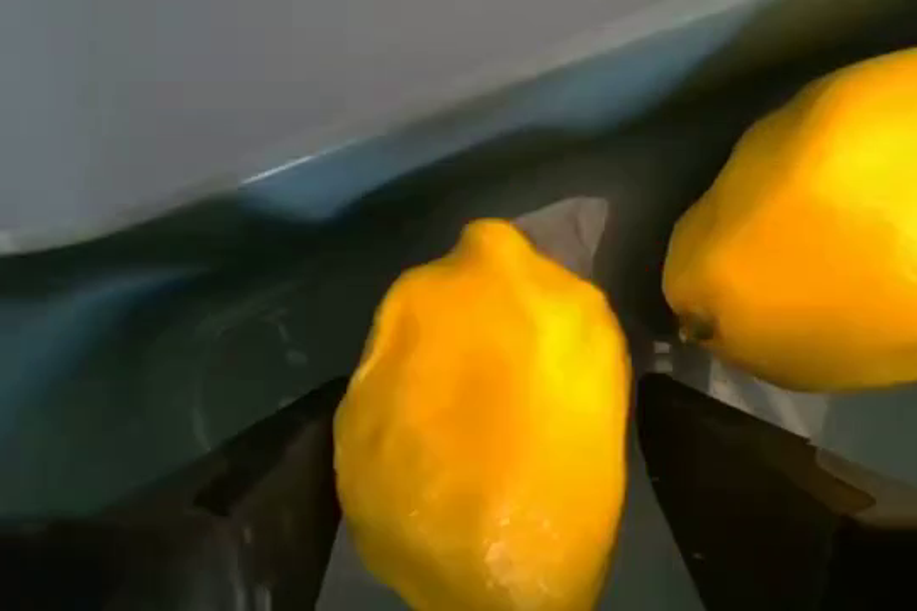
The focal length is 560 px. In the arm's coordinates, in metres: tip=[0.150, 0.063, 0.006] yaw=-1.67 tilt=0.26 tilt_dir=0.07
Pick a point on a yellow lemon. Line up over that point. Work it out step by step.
Yellow lemon: pixel (481, 423)
Going straight down, the gripper lands at: (507, 399)
Offset right in the picture ≈ -0.005 m
Offset up in the picture ≈ 0.004 m
Picture right, in the arm's axes = (cos(yaw), sin(yaw)) = (cos(-1.67), sin(-1.67)) = (-0.099, -0.995)
Picture up, in the arm's axes = (-sin(yaw), cos(yaw)) = (0.995, -0.099)
Move = offset right × picture right + offset up × picture up = -0.005 × (-0.099, -0.995) + 0.004 × (0.995, -0.099) = (0.004, 0.005) m
Target = tip + move = (0.150, 0.063) + (0.004, 0.005) = (0.154, 0.068) m
Length of the move = √(0.004² + 0.005²) = 0.006 m
Lined up to begin with (within 0.02 m)? 0.006 < 0.02, so yes
